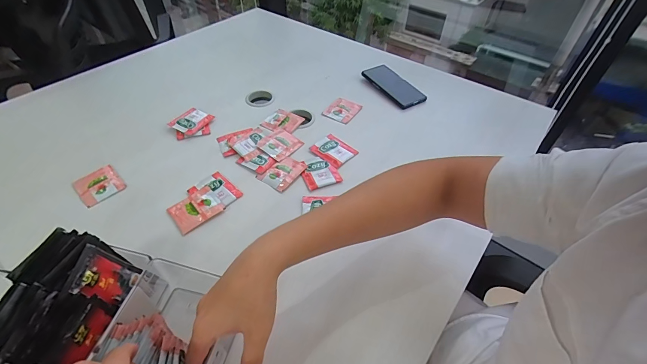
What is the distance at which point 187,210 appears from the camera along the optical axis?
511 mm

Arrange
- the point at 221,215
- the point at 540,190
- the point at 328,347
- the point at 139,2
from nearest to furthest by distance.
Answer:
the point at 540,190, the point at 328,347, the point at 221,215, the point at 139,2

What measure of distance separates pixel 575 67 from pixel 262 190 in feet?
2.414

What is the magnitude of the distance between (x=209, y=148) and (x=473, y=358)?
0.569m

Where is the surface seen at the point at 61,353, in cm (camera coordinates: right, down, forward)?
(-25.3, 16.5, 30.3)

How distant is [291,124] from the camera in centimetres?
68.4

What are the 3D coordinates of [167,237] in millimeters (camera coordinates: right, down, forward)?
(-243, 86, 489)

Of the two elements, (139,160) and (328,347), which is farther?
(139,160)

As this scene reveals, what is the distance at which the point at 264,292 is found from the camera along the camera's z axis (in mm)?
291

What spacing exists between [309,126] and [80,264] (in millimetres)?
457

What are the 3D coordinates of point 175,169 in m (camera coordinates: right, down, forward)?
(-0.273, -0.022, 0.581)

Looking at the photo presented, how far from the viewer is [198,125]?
654 mm

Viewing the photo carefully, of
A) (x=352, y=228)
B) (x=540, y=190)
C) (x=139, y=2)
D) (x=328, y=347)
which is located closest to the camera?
(x=540, y=190)

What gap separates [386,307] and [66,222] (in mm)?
512

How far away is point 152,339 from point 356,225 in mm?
238

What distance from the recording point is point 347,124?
0.688 meters

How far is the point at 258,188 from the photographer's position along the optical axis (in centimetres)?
55.5

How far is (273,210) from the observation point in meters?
0.521

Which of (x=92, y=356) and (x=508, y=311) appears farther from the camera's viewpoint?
(x=508, y=311)

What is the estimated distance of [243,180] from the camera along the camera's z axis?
569 mm

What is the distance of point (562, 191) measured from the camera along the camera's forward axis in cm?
26.8

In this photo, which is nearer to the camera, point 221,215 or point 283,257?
point 283,257

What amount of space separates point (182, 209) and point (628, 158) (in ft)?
1.776
